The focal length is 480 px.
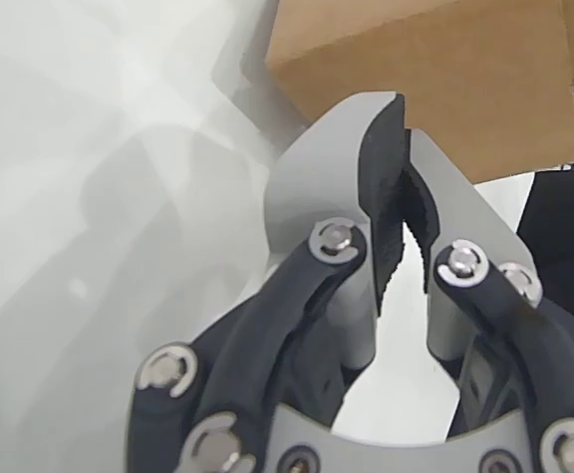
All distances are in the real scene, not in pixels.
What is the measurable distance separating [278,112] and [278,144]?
0.041 feet

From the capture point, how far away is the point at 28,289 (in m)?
0.119

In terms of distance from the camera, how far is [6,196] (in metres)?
0.113

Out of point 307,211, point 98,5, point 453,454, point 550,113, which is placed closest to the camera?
point 453,454

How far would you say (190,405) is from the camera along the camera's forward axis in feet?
0.271

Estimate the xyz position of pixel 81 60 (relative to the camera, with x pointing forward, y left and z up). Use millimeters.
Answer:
(121, 50, 42)

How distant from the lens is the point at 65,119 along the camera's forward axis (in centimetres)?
12.0

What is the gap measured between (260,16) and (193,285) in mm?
94

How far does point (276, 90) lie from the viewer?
17.7 centimetres

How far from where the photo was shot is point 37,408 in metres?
0.123

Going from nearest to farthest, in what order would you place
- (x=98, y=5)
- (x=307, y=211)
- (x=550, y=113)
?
1. (x=307, y=211)
2. (x=98, y=5)
3. (x=550, y=113)

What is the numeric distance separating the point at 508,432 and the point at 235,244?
4.43 inches

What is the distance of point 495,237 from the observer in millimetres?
92

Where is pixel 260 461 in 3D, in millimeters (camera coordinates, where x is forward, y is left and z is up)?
(72, 3, -30)

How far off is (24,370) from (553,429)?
10.7 cm

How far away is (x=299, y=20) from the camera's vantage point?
0.505 ft

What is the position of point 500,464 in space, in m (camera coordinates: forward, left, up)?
(0.066, -0.029, -0.031)

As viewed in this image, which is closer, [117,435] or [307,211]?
[307,211]

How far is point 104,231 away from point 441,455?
0.316ft

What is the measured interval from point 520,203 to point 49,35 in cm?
49.8

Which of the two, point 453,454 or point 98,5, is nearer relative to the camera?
point 453,454

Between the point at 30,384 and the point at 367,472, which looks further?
the point at 30,384

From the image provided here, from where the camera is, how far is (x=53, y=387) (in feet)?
0.411
